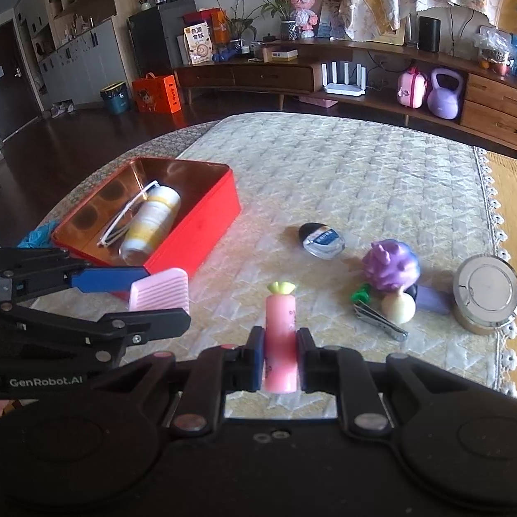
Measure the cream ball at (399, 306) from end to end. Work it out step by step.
Physical size ~ 3.0 cm
Edges: (383, 315), (414, 299)
Size in the image = sqrt((414 - 383)**2 + (315 - 299)**2) = 35 px
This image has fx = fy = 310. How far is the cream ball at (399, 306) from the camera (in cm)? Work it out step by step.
Depth = focal length * physical size / size in the image = 310 * 3.0 / 35 = 26.6 cm
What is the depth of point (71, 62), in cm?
241.4
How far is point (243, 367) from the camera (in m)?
0.099
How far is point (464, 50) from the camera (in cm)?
118.7
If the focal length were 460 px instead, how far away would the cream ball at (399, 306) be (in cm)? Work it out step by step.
Depth = focal length * physical size / size in the image = 460 * 3.0 / 35 = 39.4 cm
